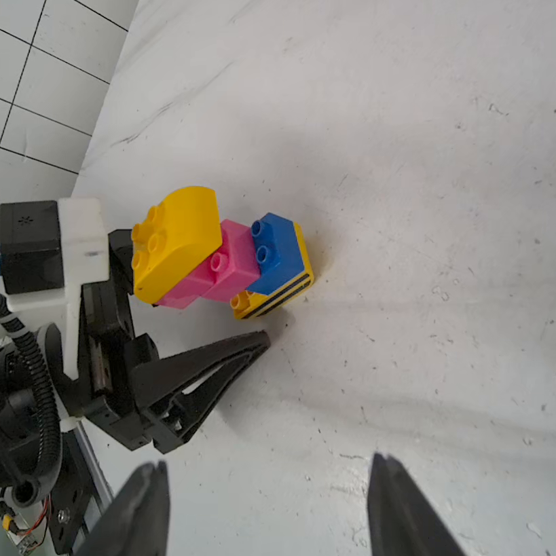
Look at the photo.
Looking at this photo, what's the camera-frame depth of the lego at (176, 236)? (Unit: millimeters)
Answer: 223 mm
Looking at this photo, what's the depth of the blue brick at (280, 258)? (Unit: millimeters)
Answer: 247 mm
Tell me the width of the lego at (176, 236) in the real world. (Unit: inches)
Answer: 1.4 in
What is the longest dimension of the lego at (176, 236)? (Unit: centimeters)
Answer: 5.5 cm
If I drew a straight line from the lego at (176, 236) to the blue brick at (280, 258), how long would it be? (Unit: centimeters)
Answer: 5.8 cm
